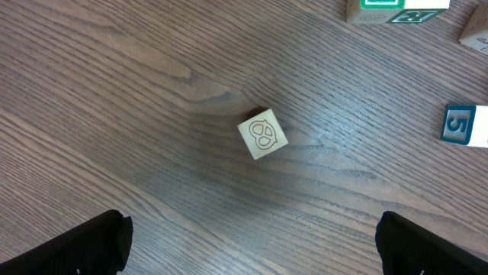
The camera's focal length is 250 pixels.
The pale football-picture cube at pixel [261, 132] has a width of 2.9 cm.
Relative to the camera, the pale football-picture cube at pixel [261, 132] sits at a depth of 19.0 cm.
